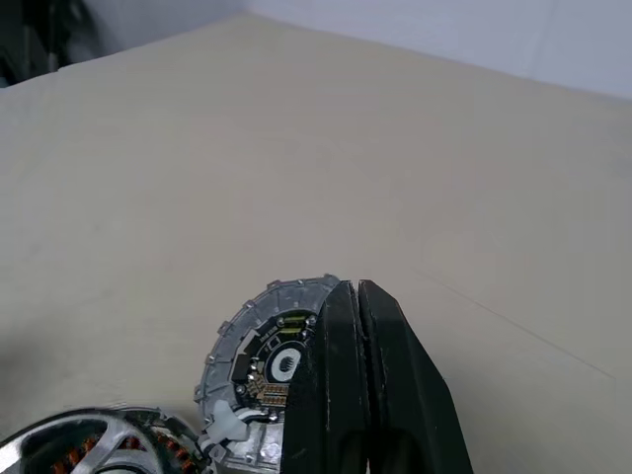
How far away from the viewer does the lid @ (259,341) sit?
Roughly 14 cm.

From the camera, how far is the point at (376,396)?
It's roughly 6 cm from the lens.

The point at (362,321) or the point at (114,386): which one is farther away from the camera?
The more distant is the point at (114,386).

